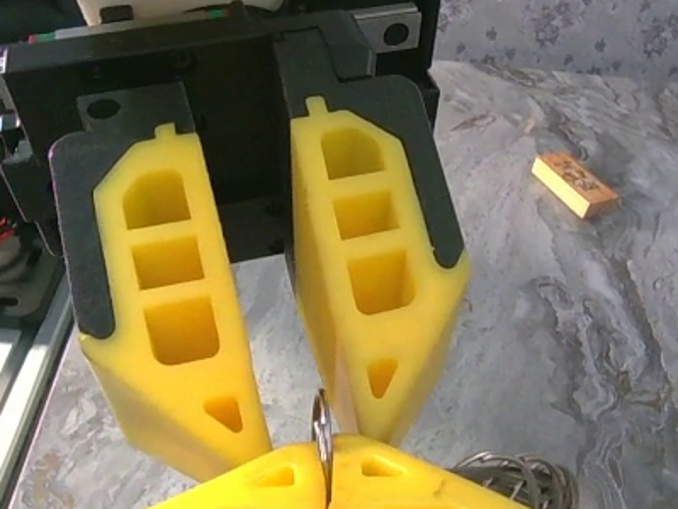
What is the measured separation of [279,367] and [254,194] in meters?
0.202

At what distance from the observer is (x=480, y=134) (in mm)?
542

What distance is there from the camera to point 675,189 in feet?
1.696

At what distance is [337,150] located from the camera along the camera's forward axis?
0.125 metres

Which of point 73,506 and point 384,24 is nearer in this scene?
point 384,24

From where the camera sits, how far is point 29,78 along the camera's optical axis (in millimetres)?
122

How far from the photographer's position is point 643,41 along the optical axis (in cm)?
68.3

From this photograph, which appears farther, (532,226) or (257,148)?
(532,226)

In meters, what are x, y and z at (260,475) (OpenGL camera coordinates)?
(-0.010, -0.027, -0.081)

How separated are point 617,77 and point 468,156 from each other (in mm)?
246

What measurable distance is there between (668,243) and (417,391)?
41.4 cm

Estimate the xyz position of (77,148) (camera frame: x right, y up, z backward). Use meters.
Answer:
(-0.046, 0.019, -0.115)

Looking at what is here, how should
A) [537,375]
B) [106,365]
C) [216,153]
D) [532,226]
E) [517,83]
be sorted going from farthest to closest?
[517,83] > [532,226] > [537,375] > [216,153] > [106,365]

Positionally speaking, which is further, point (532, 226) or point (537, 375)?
point (532, 226)

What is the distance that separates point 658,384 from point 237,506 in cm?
35.2

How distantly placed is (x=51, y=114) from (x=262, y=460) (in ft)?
0.275

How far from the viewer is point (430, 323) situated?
112mm

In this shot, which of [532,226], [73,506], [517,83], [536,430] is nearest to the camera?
[73,506]

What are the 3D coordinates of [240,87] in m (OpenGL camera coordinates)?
(-0.021, 0.035, -0.137)

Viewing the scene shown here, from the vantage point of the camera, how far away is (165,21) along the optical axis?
5.33 inches

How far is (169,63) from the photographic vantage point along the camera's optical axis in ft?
0.420

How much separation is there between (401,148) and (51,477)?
0.244 metres

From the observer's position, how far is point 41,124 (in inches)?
5.08
